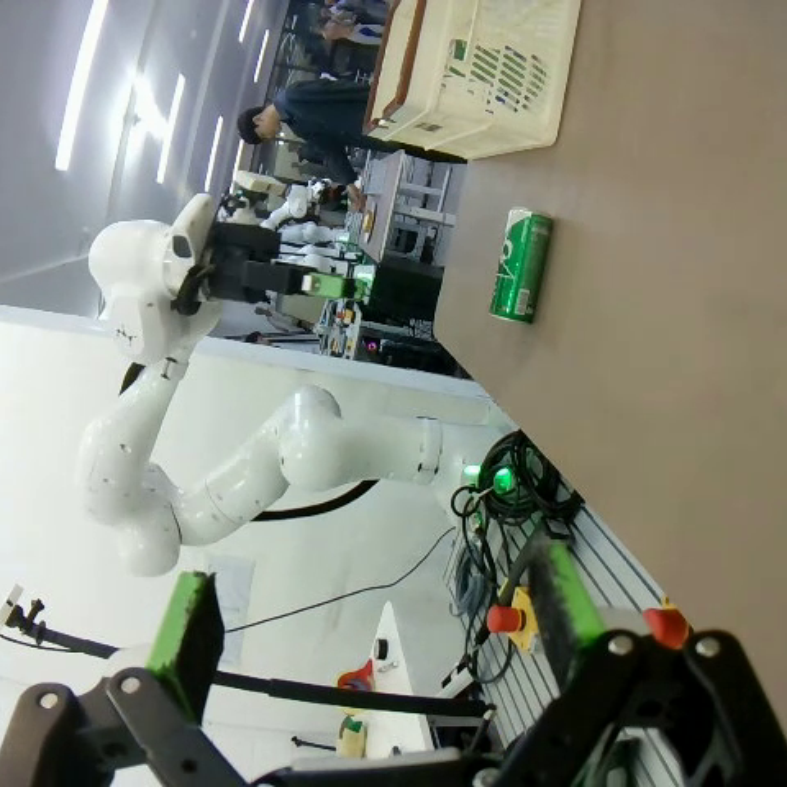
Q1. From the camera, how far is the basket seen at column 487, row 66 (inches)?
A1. About 24.4 inches.

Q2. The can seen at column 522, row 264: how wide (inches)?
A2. About 2.3 inches.

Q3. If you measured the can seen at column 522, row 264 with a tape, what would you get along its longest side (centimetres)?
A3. About 13.2 centimetres.

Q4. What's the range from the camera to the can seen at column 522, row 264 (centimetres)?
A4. About 65.7 centimetres.

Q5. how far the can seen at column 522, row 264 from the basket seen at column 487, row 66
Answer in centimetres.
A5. About 24.9 centimetres.

